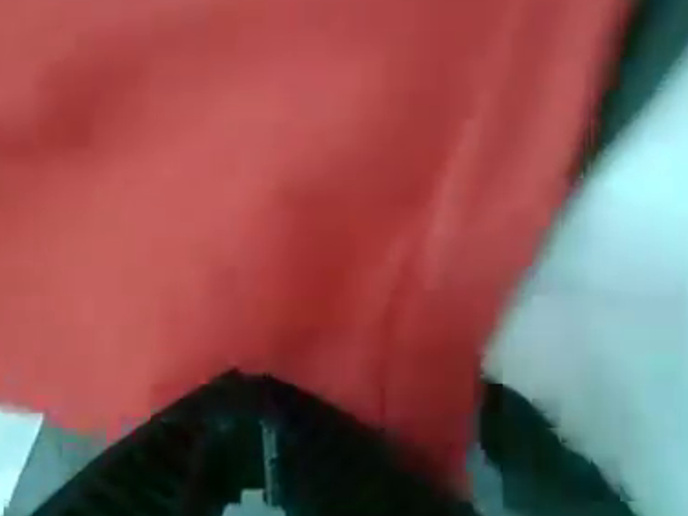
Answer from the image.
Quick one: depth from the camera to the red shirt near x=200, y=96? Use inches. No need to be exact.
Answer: 5in
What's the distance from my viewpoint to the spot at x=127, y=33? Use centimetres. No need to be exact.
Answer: 13cm
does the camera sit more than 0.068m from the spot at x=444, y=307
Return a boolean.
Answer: true
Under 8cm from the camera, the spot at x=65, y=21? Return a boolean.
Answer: false
